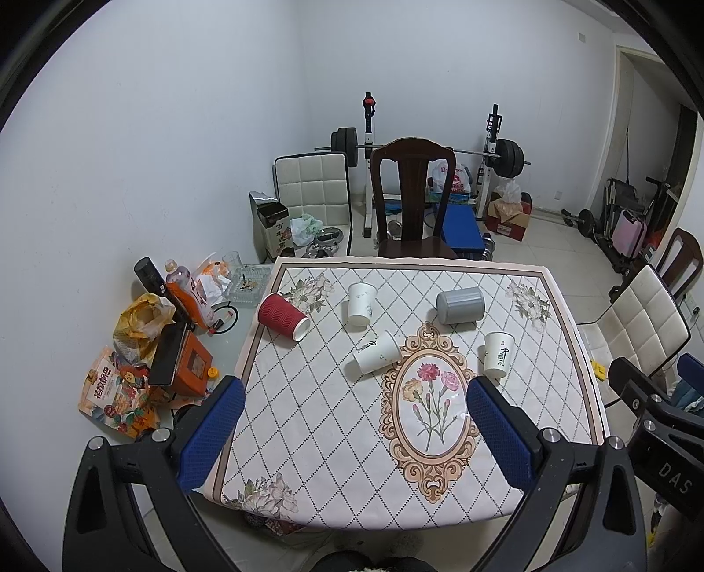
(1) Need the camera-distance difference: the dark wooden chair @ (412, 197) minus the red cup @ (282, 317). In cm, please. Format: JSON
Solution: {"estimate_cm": 60.2}
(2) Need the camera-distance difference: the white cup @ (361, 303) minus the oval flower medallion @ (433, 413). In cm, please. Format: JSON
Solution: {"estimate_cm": 12.7}
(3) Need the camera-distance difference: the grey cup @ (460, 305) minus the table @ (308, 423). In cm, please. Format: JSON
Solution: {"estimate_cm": 8.3}
